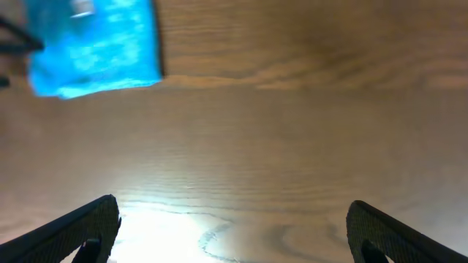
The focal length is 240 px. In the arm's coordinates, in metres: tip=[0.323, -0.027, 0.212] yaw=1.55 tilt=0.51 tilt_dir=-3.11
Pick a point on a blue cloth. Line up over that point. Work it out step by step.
Blue cloth: pixel (98, 58)
Spot straight below the gripper: (238, 169)
Gap right in the image ≈ -0.185 m
Gap up in the image ≈ 0.147 m
Image right, in the arm's axes = (cos(yaw), sin(yaw)) = (cos(1.55), sin(1.55)) = (0.021, 1.000)
Image up, in the arm's axes = (-sin(yaw), cos(yaw)) = (-1.000, 0.021)
Move = gap right × image right + gap up × image up = -0.185 × (0.021, 1.000) + 0.147 × (-1.000, 0.021) = (-0.151, -0.182) m
Goal = tip + move = (0.323, -0.027) + (-0.151, -0.182) = (0.172, -0.209) m
Distance to move = √((-0.151)² + (-0.182)²) = 0.236 m
Lined up before the move (within 0.02 m)? 0.236 ≥ 0.02, so no
